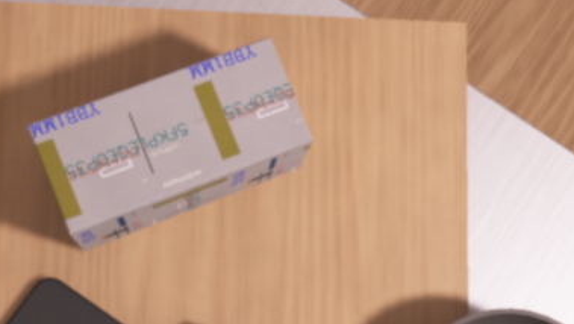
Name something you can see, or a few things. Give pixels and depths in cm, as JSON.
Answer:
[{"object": "box", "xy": [171, 144], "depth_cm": 58.5}]

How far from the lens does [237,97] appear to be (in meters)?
0.592

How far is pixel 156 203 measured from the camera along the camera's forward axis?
1.930 ft

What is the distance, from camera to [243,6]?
2.251 feet

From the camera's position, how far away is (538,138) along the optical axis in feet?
2.245

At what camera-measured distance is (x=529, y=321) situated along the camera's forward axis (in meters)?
0.620

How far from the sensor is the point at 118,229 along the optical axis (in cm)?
62.0
